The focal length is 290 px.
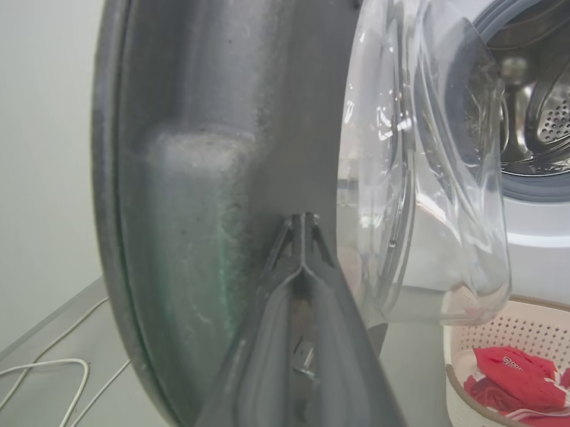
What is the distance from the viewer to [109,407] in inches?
25.55

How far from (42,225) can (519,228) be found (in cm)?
117.2

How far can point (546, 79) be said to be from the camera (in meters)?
0.63

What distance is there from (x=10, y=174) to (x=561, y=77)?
1.39 metres

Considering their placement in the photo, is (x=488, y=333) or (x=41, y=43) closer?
(x=488, y=333)

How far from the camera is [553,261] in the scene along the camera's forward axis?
482 mm

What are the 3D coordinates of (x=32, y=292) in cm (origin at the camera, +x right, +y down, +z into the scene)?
(-73.0, 23.0, 87.8)

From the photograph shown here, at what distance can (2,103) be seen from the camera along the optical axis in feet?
2.38

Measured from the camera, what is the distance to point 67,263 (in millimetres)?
938

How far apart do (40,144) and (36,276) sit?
38.1 cm

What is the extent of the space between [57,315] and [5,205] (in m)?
0.39

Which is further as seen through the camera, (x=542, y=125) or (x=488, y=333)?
(x=542, y=125)

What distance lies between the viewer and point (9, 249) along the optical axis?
0.81 meters

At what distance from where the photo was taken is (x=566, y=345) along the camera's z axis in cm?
48.2

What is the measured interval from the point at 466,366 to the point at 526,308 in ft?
0.51

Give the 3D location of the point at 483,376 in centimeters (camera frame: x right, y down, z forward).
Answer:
(35.2, 29.1, 48.8)

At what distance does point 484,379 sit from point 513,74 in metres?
0.71

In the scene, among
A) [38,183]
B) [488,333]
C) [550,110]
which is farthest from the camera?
[38,183]

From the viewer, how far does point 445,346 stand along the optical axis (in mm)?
439

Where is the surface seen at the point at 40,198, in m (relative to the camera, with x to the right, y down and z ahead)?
(-0.678, -0.042, 0.837)

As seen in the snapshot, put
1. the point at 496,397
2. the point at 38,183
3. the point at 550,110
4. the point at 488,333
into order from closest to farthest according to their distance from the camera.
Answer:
the point at 496,397, the point at 488,333, the point at 550,110, the point at 38,183

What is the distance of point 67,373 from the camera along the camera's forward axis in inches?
29.92

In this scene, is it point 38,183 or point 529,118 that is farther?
point 38,183
